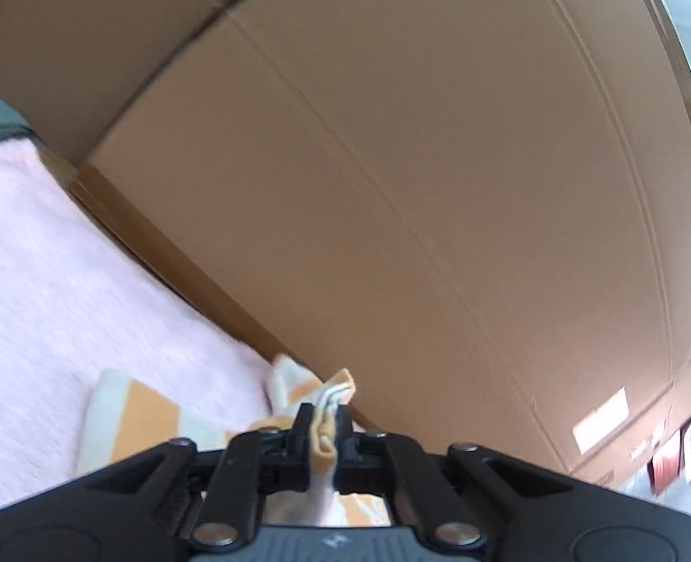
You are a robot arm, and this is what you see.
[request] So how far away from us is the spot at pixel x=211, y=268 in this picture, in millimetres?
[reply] about 300 millimetres
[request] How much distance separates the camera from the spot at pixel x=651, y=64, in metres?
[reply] about 0.267 metres
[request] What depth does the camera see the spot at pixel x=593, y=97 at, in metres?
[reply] about 0.273 metres
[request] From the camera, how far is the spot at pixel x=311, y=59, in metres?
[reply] about 0.240 metres
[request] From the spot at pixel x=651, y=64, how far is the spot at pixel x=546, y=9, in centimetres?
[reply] about 13.5 centimetres
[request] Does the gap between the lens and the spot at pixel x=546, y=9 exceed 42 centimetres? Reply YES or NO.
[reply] NO
